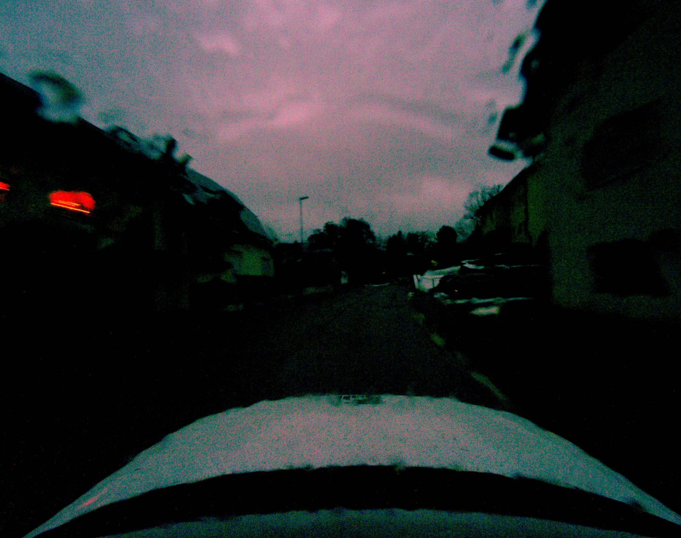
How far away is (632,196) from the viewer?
6295 mm

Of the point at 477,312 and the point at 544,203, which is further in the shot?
the point at 477,312

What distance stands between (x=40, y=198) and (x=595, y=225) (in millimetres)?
14757

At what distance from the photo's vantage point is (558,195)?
339 inches

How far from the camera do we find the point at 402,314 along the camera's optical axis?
12.2 metres

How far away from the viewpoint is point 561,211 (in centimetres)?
854

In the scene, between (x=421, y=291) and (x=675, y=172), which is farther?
(x=421, y=291)

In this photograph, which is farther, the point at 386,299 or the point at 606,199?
the point at 386,299

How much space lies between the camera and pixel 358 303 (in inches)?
691

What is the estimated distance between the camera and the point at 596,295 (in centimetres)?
731

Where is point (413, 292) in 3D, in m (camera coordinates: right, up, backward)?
(5.93, -1.89, -24.85)

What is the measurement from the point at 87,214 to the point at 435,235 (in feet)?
158

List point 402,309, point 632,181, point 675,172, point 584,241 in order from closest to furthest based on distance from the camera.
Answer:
point 675,172, point 632,181, point 584,241, point 402,309

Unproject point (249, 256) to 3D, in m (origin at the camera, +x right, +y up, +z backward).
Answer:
(-6.37, 0.84, -22.10)

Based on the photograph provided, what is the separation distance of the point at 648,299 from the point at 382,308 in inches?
384

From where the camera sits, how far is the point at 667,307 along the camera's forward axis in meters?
5.60

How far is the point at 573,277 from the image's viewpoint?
8107 mm

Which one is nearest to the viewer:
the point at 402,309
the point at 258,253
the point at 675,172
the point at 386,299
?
the point at 675,172

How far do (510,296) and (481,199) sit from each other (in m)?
9.10

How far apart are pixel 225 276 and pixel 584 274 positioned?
49.7 ft

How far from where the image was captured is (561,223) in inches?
335

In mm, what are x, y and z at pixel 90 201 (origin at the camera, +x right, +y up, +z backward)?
(-8544, 2258, -11048)

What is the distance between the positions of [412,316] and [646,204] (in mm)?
6933
